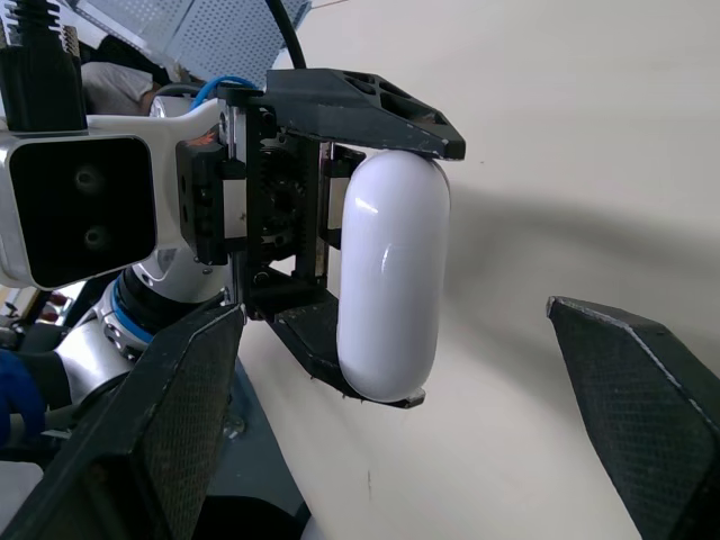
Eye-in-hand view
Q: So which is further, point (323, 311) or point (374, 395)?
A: point (323, 311)
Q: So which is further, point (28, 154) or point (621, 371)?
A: point (28, 154)
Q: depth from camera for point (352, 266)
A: 8.8 centimeters
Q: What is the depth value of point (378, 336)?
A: 8.7 centimeters
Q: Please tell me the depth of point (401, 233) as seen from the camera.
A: 8.4 centimeters
